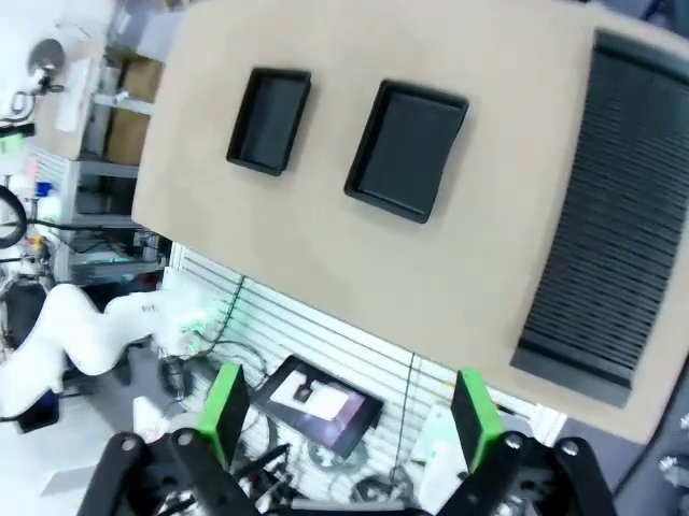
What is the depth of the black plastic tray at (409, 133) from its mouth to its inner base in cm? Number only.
3
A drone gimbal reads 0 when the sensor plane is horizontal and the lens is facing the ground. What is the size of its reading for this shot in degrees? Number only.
28
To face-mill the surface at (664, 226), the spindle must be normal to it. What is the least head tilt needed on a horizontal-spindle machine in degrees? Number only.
88
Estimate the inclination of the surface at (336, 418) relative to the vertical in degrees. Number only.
31
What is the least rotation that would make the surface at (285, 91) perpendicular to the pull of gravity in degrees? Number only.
1
